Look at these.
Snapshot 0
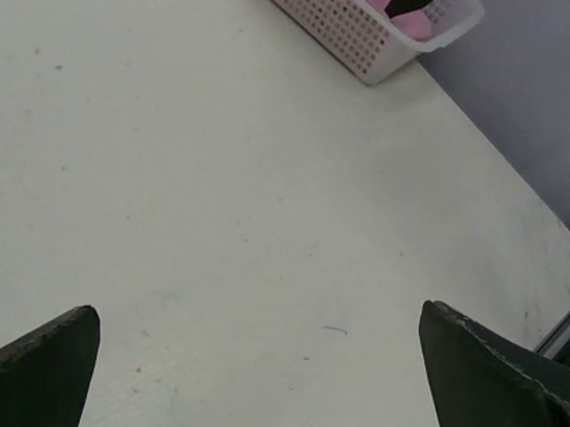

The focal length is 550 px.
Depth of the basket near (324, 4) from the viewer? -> It's 704mm away.
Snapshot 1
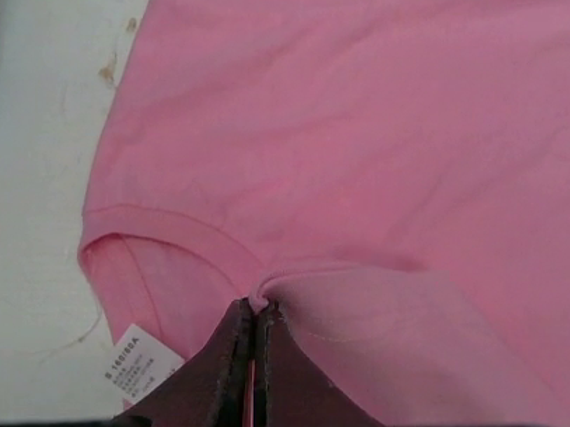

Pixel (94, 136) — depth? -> Approximately 290mm.
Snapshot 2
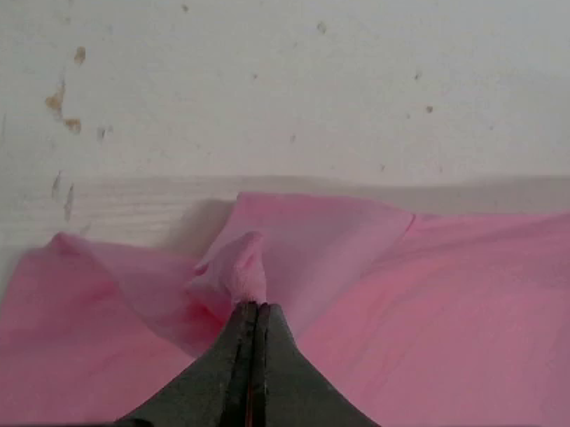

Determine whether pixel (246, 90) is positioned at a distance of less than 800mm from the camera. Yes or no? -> yes
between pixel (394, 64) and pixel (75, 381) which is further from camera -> Looks like pixel (394, 64).
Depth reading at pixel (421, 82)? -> Looks like 416mm.
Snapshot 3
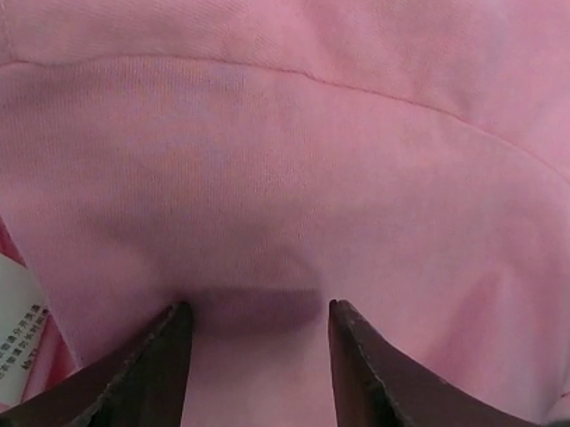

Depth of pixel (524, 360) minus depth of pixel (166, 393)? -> 83mm, approximately.
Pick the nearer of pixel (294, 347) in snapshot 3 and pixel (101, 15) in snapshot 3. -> Pixel (101, 15) in snapshot 3 is closer.
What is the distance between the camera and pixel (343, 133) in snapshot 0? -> Approximately 661mm.
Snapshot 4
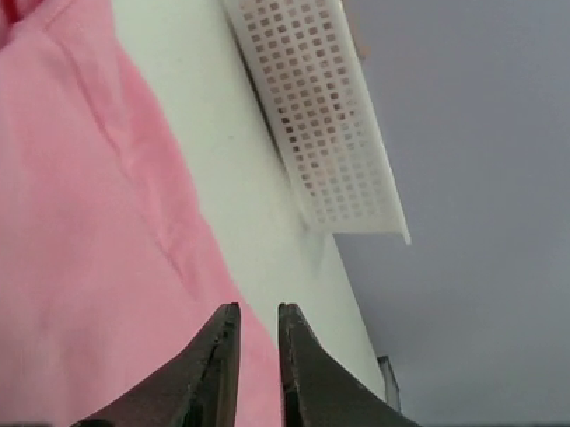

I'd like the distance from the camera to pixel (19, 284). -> Depth: 161mm.
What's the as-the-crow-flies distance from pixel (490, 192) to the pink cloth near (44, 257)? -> Roughly 724mm in a straight line.
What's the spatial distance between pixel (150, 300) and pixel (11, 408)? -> Roughly 87mm in a straight line.
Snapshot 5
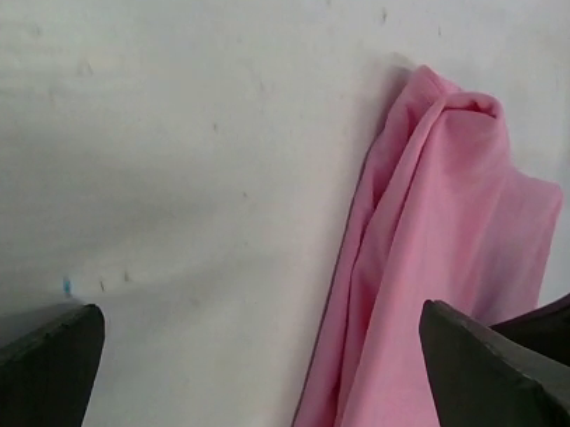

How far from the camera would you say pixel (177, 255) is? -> I'd say 172mm.
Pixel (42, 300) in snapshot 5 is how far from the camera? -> Approximately 140mm.
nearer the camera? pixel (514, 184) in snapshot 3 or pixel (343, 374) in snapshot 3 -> Pixel (343, 374) in snapshot 3 is closer.
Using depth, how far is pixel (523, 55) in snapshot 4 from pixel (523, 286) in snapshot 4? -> It comes to 352mm.
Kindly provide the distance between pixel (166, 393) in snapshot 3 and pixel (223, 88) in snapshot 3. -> They're about 69mm apart.
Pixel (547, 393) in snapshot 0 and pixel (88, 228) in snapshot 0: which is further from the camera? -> Pixel (88, 228) in snapshot 0 is deeper.
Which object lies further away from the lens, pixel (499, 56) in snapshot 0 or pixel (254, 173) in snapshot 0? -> Pixel (499, 56) in snapshot 0, it's more distant.
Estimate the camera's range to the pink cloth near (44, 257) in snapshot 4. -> 174mm, roughly.
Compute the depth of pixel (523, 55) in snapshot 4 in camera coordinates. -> It's 710mm away.
